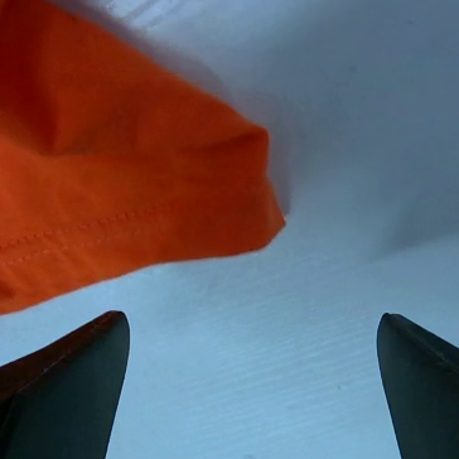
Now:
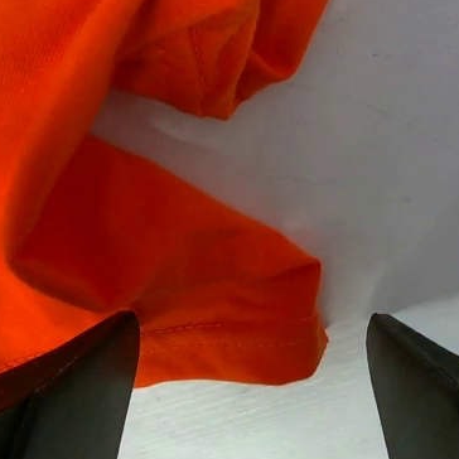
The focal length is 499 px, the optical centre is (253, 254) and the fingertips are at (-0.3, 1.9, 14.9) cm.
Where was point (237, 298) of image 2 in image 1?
[185, 167]
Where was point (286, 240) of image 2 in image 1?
[230, 108]
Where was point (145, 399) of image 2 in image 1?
[115, 291]
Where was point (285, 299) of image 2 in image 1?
[235, 168]
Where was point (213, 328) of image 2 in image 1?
[168, 205]
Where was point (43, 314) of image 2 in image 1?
[13, 199]
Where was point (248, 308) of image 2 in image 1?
[198, 179]
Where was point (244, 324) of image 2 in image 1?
[196, 199]
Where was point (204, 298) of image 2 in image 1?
[154, 167]
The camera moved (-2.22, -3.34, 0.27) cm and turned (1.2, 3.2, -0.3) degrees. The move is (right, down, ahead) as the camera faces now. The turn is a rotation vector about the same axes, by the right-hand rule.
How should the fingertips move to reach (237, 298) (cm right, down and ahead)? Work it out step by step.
In image 1: (185, 167)
Lens distortion: small
With the camera's turn undone = (185, 167) rotated by (-1.2, -3.2, 0.3) degrees = (157, 177)
Parallax in y = 177 - 298 = -121 px
Pixels from centre = 177 - 254 = -77 px
Depth = (focal length * move down - pixels from centre * move ahead) / parallax = (499 * (-3.34) - (-77) * 0.27) / (-121) = (-1666.66 - (-20.79)) / (-121) = -1645.87 / (-121) = 13.6 cm
Right of the camera = (x - centre x) * depth / focal length = (237 - 253) * 13.6 / 499 = -0.4 cm
Down from the camera = (y - centre y) * depth / focal length = (298 - 254) * 13.6 / 499 = 1.2 cm
Offset = (right, down, depth) - fingertips = (-0.4, 1.2, 13.6) - (-0.3, 1.9, 14.9) = (-0.1, -0.7, -1.3) cm
If I closed now, would that point be between the fingertips? maybe
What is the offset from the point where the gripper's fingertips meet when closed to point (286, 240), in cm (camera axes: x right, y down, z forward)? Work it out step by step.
In image 1: (230, 108)
Lens distortion: small
With the camera's turn undone = (230, 108) rotated by (-1.2, -3.2, 0.3) degrees = (203, 119)
Parallax in y = 119 - 240 = -121 px
Pixels from centre = 119 - 254 = -135 px
Depth = (focal length * move down - pixels from centre * move ahead) / parallax = (499 * (-3.34) - (-135) * 0.27) / (-121) = (-1666.66 - (-36.45)) / (-121) = -1630.21 / (-121) = 13.5 cm
Right of the camera = (x - centre x) * depth / focal length = (286 - 253) * 13.5 / 499 = 0.9 cm
Down from the camera = (y - centre y) * depth / focal length = (240 - 254) * 13.5 / 499 = -0.4 cm
Offset = (right, down, depth) - fingertips = (0.9, -0.4, 13.5) - (-0.3, 1.9, 14.9) = (1.2, -2.3, -1.4) cm
If I closed now, would that point be between the fingertips? no
